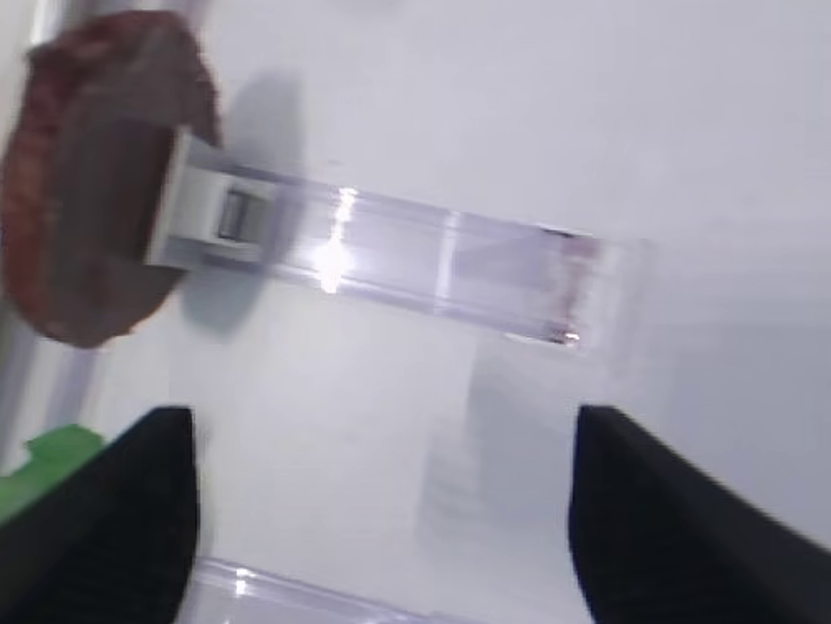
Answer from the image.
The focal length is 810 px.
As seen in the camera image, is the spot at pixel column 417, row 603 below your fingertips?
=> Yes
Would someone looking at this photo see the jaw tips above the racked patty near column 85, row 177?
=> No
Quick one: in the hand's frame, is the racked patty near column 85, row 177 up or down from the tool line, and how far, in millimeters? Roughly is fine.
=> Up 23 mm
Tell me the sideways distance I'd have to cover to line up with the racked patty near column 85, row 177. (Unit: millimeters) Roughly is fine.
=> Left 70 mm
